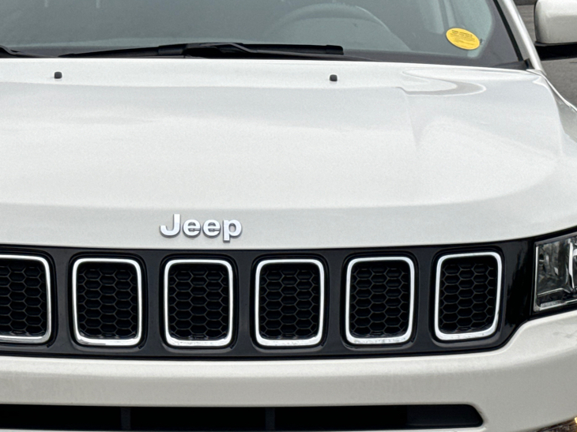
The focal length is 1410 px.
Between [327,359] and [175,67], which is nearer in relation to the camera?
[327,359]

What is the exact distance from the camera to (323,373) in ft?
7.61

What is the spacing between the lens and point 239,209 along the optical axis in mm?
2397

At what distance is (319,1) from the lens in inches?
147

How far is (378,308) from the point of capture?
2.39m

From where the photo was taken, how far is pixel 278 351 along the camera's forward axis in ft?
7.70

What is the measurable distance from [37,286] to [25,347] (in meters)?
0.11

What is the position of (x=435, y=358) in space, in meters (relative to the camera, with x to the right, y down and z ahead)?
(0.25, 0.24, 2.38)

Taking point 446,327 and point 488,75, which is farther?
point 488,75

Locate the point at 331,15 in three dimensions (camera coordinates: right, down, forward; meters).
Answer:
(0.11, -0.52, 3.68)

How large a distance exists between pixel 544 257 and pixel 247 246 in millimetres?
537

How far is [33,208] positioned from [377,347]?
24.7 inches

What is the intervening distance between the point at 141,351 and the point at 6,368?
224mm

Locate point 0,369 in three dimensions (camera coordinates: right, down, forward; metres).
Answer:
(-0.48, 0.25, 2.30)

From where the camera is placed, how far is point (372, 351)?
237cm

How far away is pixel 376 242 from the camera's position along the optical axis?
7.81ft

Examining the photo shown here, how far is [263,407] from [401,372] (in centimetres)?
24

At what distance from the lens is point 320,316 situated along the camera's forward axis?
2.36 meters

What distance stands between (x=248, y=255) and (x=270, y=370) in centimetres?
20

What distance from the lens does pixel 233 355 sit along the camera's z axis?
2.34 m
